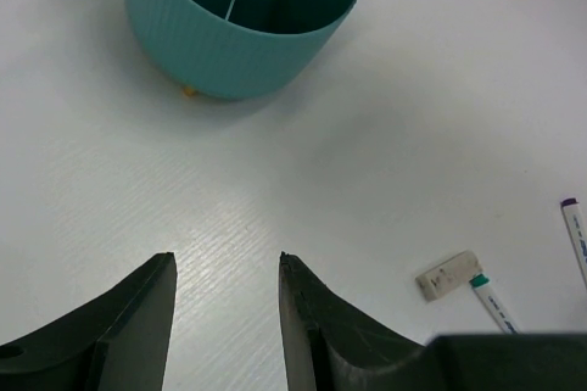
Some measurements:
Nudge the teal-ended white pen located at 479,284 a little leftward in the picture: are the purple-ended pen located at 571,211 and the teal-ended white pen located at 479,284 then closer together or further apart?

further apart

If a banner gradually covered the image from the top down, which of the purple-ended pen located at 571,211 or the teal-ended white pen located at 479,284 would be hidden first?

the purple-ended pen

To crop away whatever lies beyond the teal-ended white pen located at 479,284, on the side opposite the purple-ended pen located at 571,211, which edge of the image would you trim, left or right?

left

